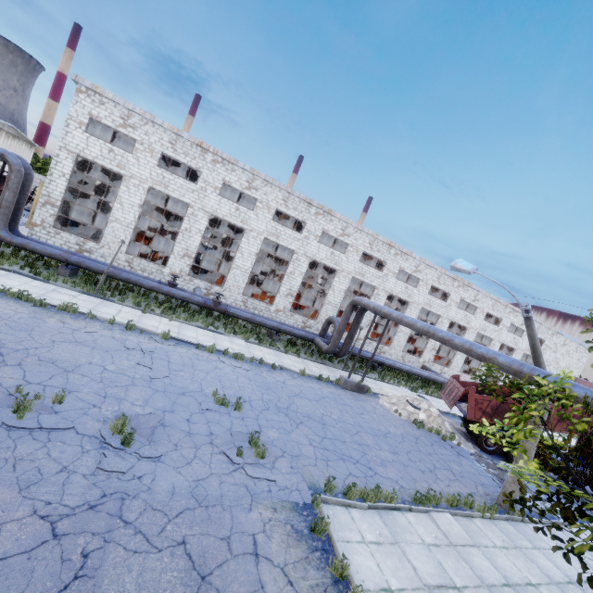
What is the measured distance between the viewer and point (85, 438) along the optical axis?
667 centimetres

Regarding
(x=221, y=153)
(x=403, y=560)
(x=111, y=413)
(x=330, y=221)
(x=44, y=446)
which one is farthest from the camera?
(x=330, y=221)

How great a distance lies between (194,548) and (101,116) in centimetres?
2418

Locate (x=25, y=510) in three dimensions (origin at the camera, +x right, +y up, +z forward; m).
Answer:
(-4.41, -3.49, 4.82)

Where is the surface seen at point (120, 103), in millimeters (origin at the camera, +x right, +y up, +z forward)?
(-11464, 12614, 19359)

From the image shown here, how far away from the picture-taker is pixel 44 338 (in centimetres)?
991

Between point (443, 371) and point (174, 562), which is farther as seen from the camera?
point (443, 371)

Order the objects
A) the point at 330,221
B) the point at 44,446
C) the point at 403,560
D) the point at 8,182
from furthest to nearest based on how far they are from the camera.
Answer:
the point at 330,221 → the point at 8,182 → the point at 403,560 → the point at 44,446

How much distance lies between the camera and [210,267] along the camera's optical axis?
37781 millimetres

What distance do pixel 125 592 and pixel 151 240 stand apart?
3507cm

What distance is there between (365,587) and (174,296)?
1692cm

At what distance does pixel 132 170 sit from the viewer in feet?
67.4

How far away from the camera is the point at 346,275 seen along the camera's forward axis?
27406 millimetres

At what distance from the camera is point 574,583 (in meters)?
8.64

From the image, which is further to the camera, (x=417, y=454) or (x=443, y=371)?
(x=443, y=371)

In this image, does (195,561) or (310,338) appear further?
(310,338)

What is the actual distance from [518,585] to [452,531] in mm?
1654

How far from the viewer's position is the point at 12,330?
31.6 feet

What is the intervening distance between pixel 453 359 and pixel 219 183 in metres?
30.8

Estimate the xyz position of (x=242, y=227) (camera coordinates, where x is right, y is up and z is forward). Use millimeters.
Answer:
(-4339, 5526, 23734)

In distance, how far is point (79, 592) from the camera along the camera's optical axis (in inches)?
162

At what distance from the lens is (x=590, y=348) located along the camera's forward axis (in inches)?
221

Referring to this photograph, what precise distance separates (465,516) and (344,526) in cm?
526
